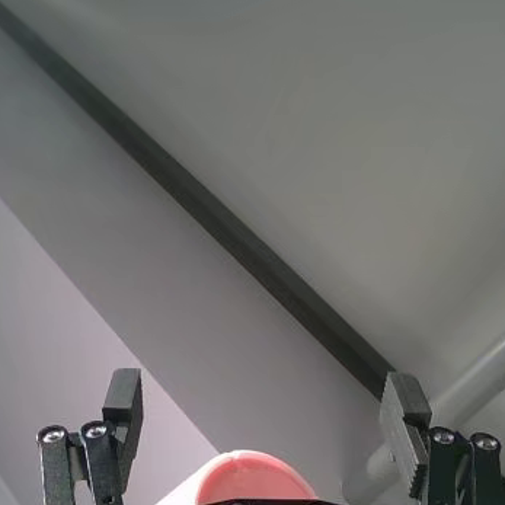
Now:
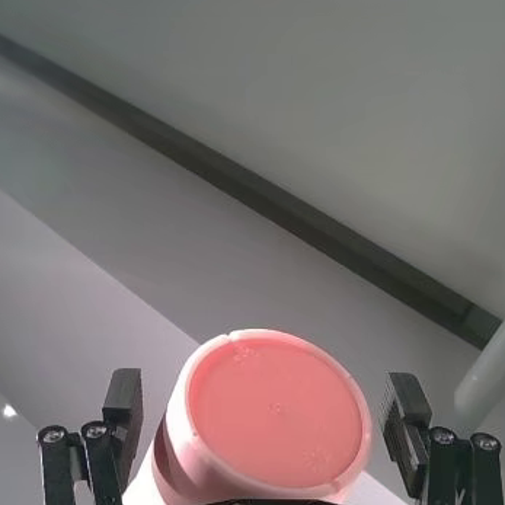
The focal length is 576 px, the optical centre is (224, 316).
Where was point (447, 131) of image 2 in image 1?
[408, 218]
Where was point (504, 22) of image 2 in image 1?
[478, 138]
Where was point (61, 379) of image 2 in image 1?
out of view
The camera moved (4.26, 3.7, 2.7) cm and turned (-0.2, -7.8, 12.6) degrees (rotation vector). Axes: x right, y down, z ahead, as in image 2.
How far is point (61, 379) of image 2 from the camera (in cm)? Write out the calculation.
Same point in image 1: out of view, so can't triangulate
Depth ≈ 107.4 cm
